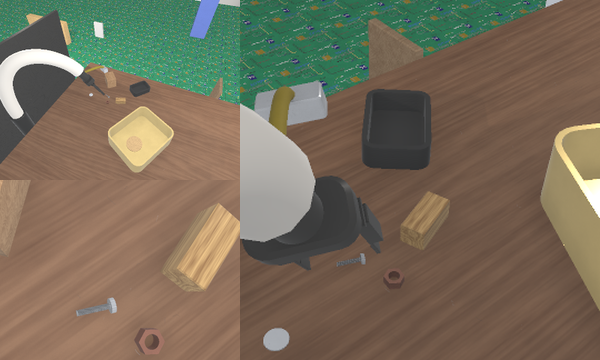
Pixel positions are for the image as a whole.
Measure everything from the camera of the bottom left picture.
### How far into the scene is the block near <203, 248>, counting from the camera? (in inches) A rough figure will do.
8 in

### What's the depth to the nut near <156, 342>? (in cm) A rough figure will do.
20 cm

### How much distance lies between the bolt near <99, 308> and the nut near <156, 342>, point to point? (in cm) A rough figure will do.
6 cm

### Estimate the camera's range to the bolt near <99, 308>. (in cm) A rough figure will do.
18 cm

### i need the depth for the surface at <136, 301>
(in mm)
203 mm

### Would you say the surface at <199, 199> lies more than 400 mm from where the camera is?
no

